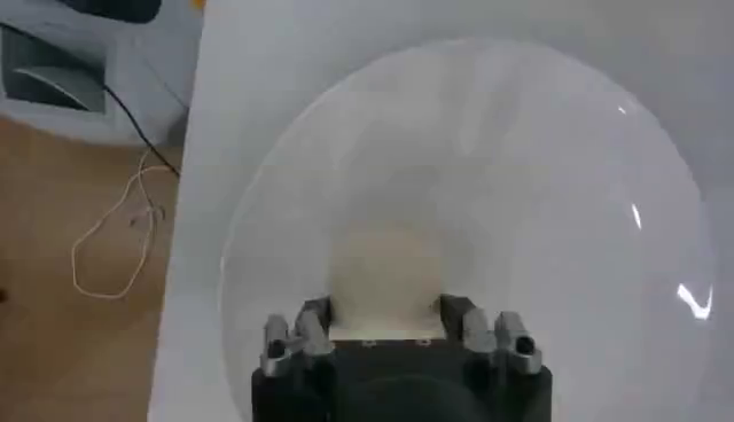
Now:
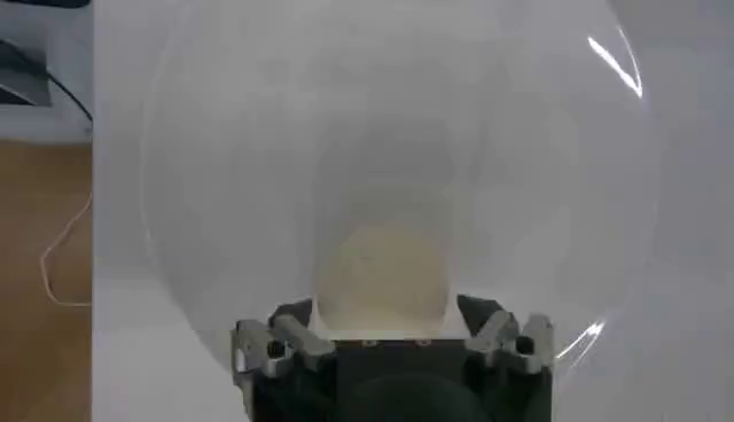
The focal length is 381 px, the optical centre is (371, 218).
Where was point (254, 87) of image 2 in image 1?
[330, 203]
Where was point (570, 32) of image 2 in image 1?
[640, 177]
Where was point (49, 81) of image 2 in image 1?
[106, 92]
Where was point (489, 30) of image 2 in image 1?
[561, 166]
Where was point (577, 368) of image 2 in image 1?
out of view
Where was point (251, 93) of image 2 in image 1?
[328, 208]
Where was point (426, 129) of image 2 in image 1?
[487, 253]
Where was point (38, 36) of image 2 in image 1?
[103, 48]
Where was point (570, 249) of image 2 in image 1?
[612, 382]
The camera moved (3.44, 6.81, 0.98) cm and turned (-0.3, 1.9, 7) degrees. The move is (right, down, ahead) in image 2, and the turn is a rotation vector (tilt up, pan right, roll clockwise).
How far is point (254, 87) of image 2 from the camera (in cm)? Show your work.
In image 1: (330, 203)
Lens distortion: small
Without the rotation = (330, 203) rotated by (0.3, -1.9, -7) degrees = (316, 207)
Shift in y = 207 - 87 = 120 px
Pixels from centre = 207 - 218 = -11 px
Depth = (focal length * move down - pixels from centre * move ahead) / shift = (381 * 6.81 - (-11) * 0.98) / 120 = (2594.61 - (-10.78)) / 120 = 2605.39 / 120 = 21.7 cm
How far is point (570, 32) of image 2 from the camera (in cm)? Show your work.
In image 1: (640, 177)
Lens distortion: small
Without the rotation = (640, 177) rotated by (0.3, -1.9, -7) degrees = (615, 145)
Shift in y = 145 - 32 = 113 px
Pixels from centre = 145 - 218 = -73 px
Depth = (focal length * move down - pixels from centre * move ahead) / shift = (381 * 6.81 - (-73) * 0.98) / 113 = (2594.61 - (-71.54)) / 113 = 2666.15 / 113 = 23.6 cm
